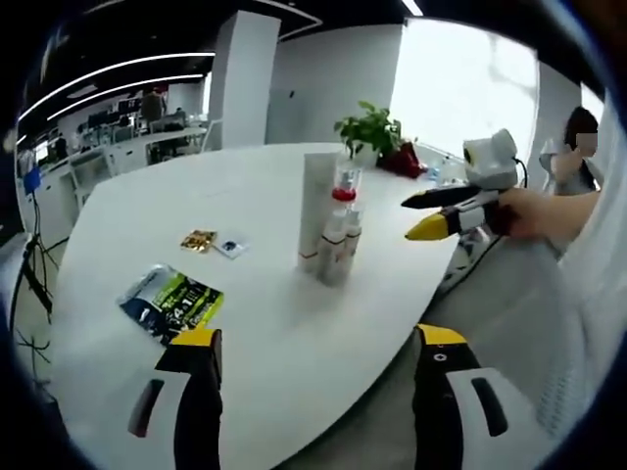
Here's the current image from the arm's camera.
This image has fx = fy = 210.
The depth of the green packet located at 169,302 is 9 in.
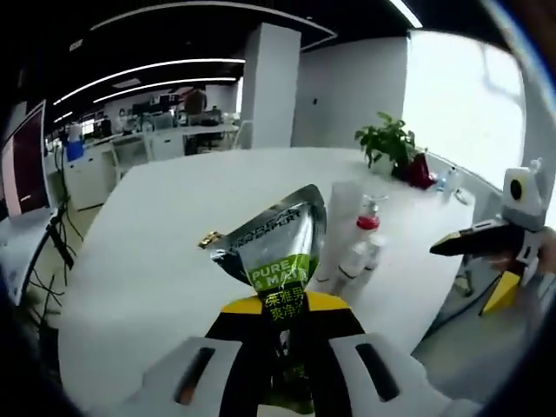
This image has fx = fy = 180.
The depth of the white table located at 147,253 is 12 in.
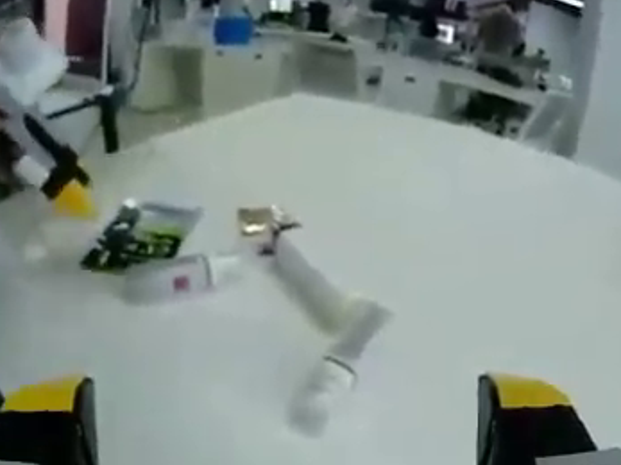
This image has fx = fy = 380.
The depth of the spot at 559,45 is 147 in.
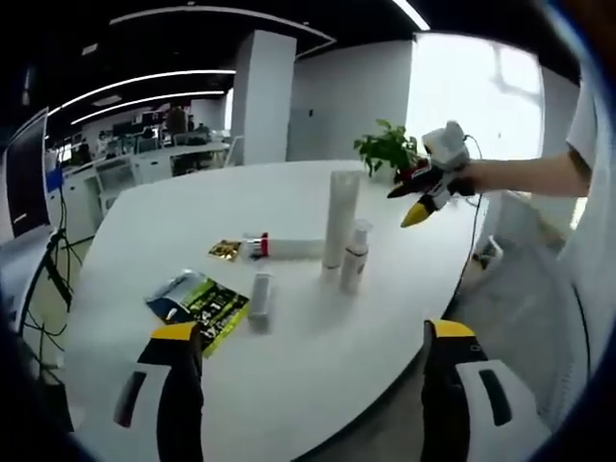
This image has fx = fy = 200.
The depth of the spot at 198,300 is 11 in.
